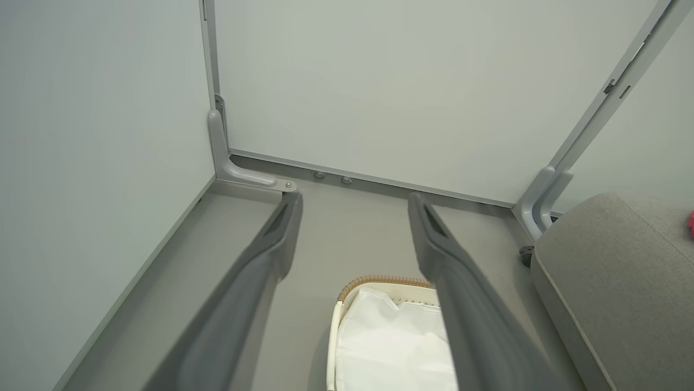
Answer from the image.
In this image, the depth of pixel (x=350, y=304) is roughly 0.442 metres.
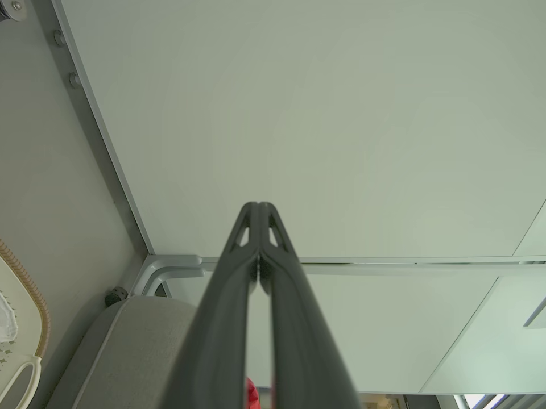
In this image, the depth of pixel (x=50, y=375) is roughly 0.550 metres.
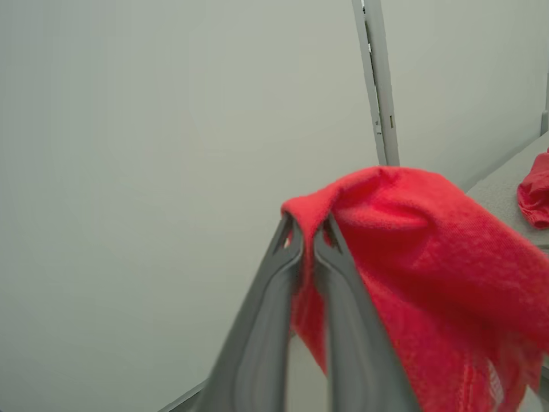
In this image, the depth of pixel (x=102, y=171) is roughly 0.476 metres.
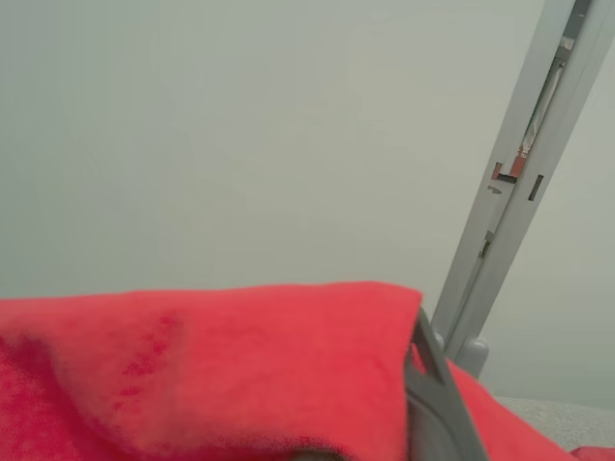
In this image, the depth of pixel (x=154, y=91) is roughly 0.589 metres.
